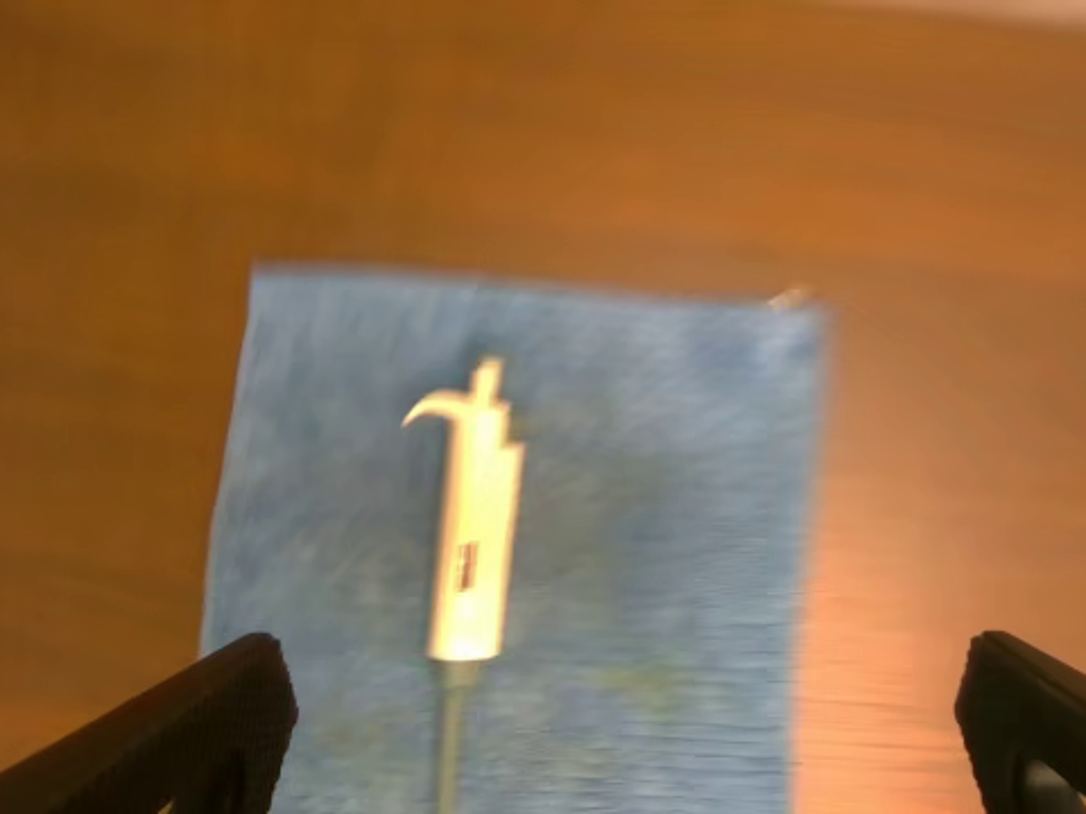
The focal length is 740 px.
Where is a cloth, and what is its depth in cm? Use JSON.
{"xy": [659, 387], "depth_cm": 37.7}
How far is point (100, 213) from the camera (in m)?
0.374
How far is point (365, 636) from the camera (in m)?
0.362
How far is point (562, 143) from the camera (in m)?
0.388
